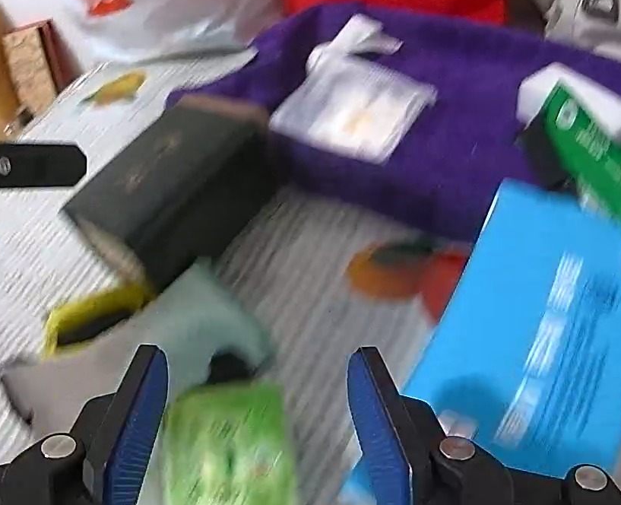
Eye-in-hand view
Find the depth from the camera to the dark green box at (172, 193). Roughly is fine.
242 mm

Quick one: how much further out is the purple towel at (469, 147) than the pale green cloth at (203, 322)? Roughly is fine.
83 mm

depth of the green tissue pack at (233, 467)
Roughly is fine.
177 mm

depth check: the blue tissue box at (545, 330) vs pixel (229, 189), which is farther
Pixel (229, 189)

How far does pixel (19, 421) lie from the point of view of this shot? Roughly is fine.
233 mm

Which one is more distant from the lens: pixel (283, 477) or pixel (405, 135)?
Pixel (405, 135)

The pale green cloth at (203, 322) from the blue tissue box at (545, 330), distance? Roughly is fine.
156 mm

